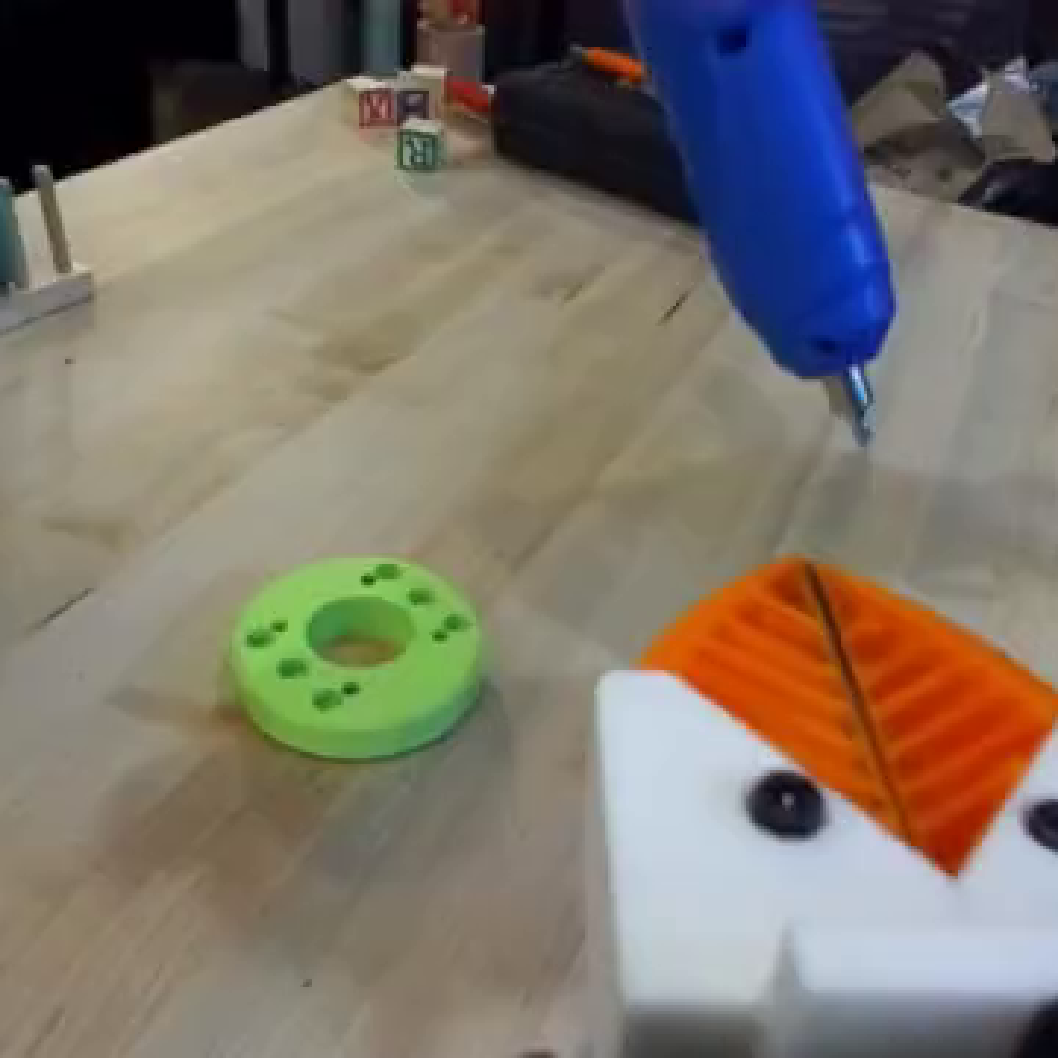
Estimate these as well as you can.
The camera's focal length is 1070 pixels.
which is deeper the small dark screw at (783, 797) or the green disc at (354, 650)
green disc
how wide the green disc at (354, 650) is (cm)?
8.4
